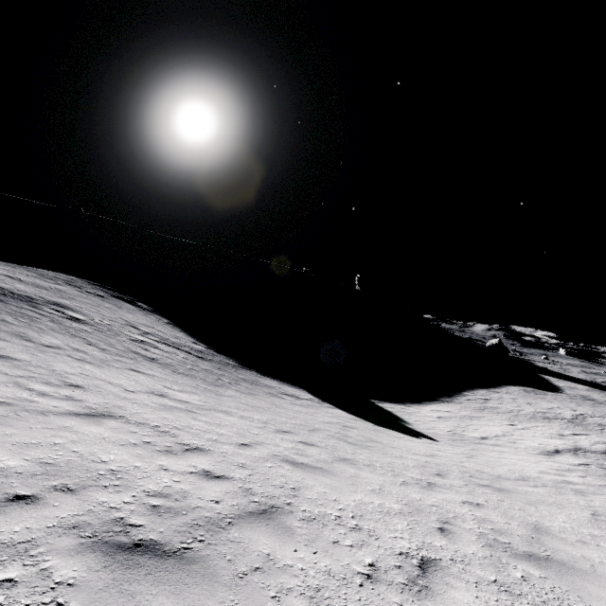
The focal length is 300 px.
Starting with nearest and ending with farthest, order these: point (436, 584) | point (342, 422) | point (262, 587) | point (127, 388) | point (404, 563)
1. point (262, 587)
2. point (436, 584)
3. point (404, 563)
4. point (127, 388)
5. point (342, 422)

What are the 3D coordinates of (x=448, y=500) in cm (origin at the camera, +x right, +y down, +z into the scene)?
(319, 433, 664)

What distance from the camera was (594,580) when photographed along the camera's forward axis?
456 cm

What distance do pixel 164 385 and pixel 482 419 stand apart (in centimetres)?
2175

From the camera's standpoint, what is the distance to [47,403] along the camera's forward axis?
5.98 meters

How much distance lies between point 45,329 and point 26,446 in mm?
10624

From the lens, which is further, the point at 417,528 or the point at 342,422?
the point at 342,422

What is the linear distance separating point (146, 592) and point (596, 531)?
9.10m

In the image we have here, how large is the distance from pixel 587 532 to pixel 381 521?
5.27 m

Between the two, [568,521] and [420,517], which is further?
[568,521]

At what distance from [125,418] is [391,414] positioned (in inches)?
677

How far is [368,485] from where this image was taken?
6488 millimetres

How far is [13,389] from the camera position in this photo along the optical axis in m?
6.17

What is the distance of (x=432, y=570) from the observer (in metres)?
3.86

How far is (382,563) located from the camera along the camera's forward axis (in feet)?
12.3

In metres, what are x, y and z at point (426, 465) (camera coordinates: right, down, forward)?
(3.90, 5.13, 9.57)

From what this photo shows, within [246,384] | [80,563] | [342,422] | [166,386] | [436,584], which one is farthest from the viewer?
[246,384]

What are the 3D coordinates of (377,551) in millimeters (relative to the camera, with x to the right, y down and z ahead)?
(979, 3275, 3992)

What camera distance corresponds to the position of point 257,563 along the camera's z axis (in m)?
3.21

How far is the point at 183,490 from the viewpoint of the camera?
420 centimetres

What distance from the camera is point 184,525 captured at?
347 cm

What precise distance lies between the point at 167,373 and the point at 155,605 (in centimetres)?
1149

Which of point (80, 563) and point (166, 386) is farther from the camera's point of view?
point (166, 386)
